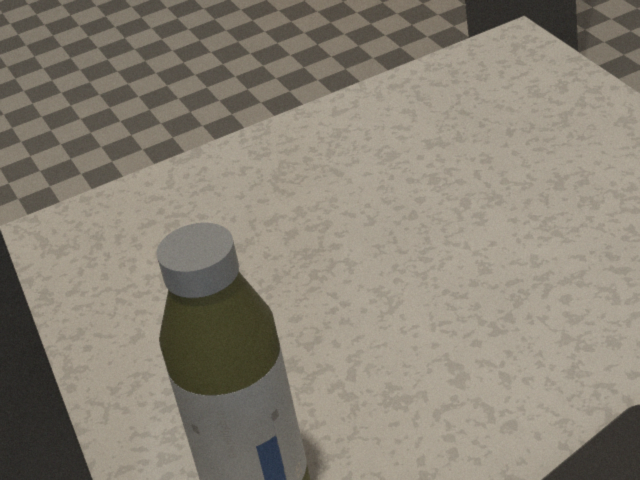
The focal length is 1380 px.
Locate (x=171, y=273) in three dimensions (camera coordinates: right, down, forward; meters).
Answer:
(-0.056, 0.013, 0.524)

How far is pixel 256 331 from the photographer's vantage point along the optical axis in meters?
0.543

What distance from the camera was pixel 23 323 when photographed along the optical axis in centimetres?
50.0

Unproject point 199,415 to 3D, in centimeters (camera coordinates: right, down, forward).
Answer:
(-4.9, 7.1, 55.8)

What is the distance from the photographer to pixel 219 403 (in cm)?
55.0

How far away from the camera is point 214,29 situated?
2.514 m

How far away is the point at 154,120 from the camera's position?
2.297 m

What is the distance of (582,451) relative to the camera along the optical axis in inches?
23.28

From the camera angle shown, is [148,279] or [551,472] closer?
[551,472]

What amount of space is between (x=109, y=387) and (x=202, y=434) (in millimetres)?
133

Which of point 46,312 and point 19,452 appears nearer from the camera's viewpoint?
point 19,452

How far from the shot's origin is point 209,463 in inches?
22.72

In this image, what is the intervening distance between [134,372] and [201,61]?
5.842 feet

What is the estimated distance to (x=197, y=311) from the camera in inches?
20.97

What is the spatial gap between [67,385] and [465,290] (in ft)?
0.676

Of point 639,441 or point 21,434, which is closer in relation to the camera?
point 21,434

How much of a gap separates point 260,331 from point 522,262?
0.214 metres
